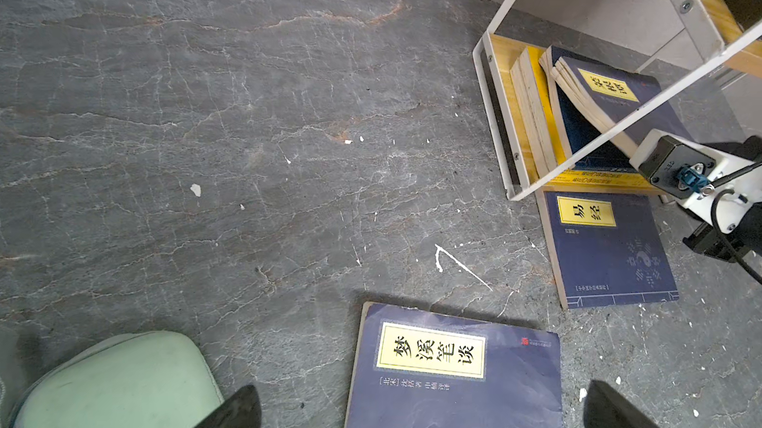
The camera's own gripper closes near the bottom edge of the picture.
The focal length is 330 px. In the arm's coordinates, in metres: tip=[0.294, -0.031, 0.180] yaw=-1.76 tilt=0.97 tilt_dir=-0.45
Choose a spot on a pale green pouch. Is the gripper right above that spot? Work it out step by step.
Pale green pouch: at (110, 423)
Going straight down, the gripper lands at: (341, 399)
Gap right in the image: about -0.118 m
Gap up in the image: about -0.007 m
Image right, in the arm's axes = (cos(yaw), sin(yaw)) = (cos(-1.76), sin(-1.76)) = (-0.188, -0.982)
Image up, in the arm's axes = (-sin(yaw), cos(yaw)) = (0.982, -0.188)
Move = gap right * image right + gap up * image up = -0.118 * (-0.188, -0.982) + (-0.007) * (0.982, -0.188) = (0.015, 0.117) m
Goal = tip + move = (0.294, -0.031) + (0.015, 0.117) = (0.309, 0.086) m
Distance to move = sqrt(0.015^2 + 0.117^2) = 0.118 m
Lined up (within 0.02 m)? 0.118 >= 0.02, so no
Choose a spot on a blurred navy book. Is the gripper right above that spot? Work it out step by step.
Blurred navy book: at (610, 90)
Going straight down, the gripper lands at: (341, 399)
Gap right in the image: about 0.239 m
Gap up in the image: about 0.269 m
Image right, in the arm's axes = (cos(yaw), sin(yaw)) = (cos(-1.76), sin(-1.76)) = (-0.188, -0.982)
Image up, in the arm's axes = (-sin(yaw), cos(yaw)) = (0.982, -0.188)
Move = gap right * image right + gap up * image up = 0.239 * (-0.188, -0.982) + 0.269 * (0.982, -0.188) = (0.219, -0.285) m
Goal = tip + move = (0.294, -0.031) + (0.219, -0.285) = (0.513, -0.316) m
Distance to move = sqrt(0.219^2 + (-0.285)^2) = 0.359 m
Lined up (within 0.02 m)? 0.359 >= 0.02, so no
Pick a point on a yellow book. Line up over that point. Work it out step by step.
Yellow book: at (594, 177)
Going straight down, the gripper lands at: (341, 399)
Gap right in the image: about 0.246 m
Gap up in the image: about 0.199 m
Image right, in the arm's axes = (cos(yaw), sin(yaw)) = (cos(-1.76), sin(-1.76)) = (-0.188, -0.982)
Image up, in the arm's axes = (-sin(yaw), cos(yaw)) = (0.982, -0.188)
Move = gap right * image right + gap up * image up = 0.246 * (-0.188, -0.982) + 0.199 * (0.982, -0.188) = (0.149, -0.279) m
Goal = tip + move = (0.294, -0.031) + (0.149, -0.279) = (0.443, -0.310) m
Distance to move = sqrt(0.149^2 + (-0.279)^2) = 0.316 m
Lined up to begin with (within 0.02 m)? 0.316 >= 0.02, so no
